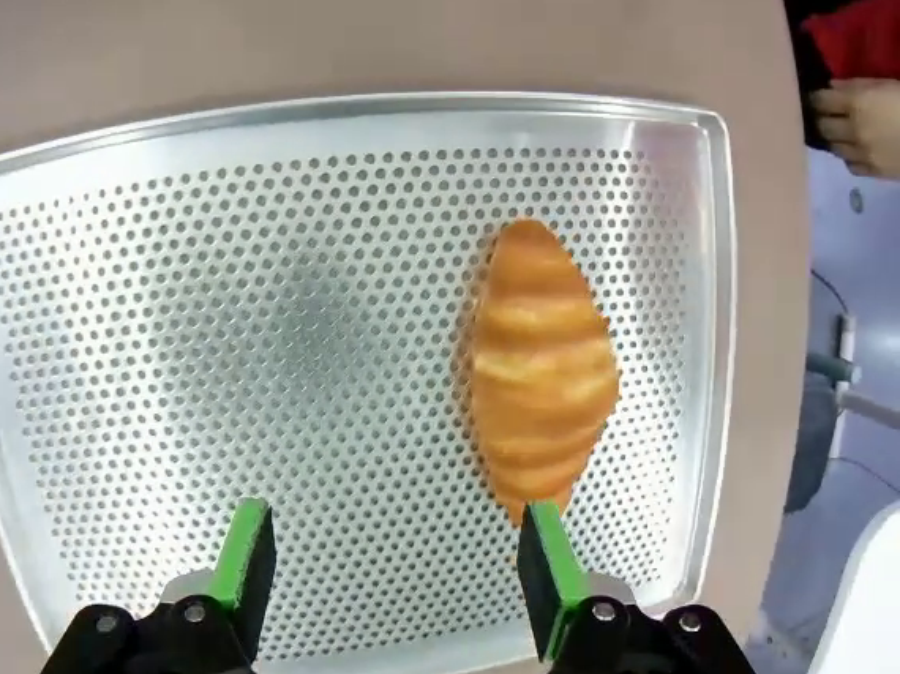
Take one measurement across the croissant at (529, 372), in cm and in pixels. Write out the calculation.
Real size ≈ 6.5 cm
Endpoints: (471, 372), (618, 372)
Size in the image = 618 − 471 = 147 px
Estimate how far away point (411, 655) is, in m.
0.301
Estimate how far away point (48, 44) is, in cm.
20.4
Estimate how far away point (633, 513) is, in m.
0.307
